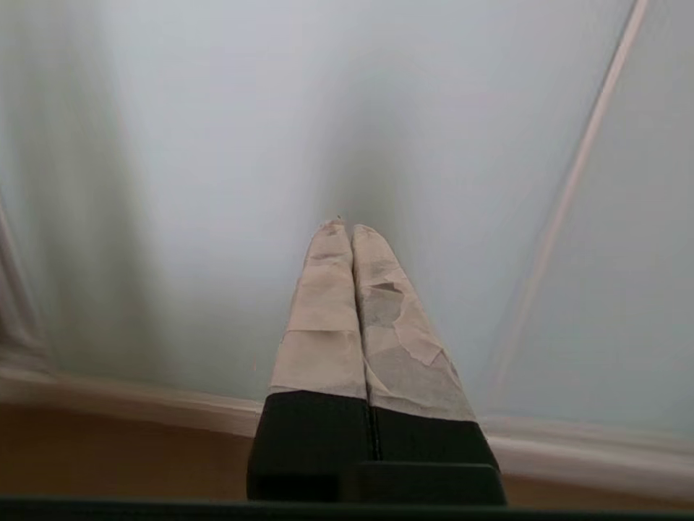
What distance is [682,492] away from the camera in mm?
949

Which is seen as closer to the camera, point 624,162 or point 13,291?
point 624,162

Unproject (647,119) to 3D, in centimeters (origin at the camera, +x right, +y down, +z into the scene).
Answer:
(34.6, -16.4, 57.2)

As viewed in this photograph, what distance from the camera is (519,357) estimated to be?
79.4 centimetres

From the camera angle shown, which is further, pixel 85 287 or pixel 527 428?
pixel 527 428

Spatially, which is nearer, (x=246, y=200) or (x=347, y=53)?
(x=347, y=53)

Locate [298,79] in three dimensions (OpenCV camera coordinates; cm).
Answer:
(-6.0, -21.6, 55.3)

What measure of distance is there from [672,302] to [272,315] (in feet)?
1.96

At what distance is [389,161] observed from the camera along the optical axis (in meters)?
0.61

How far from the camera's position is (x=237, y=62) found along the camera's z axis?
544 mm

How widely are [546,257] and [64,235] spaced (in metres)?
0.72

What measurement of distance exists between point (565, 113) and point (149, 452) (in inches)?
35.18

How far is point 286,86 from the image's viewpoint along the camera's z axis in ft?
1.83

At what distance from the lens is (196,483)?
2.700ft

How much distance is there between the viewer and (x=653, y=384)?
32.03 inches

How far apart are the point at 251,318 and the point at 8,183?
1.382ft

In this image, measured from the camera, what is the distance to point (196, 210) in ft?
2.15
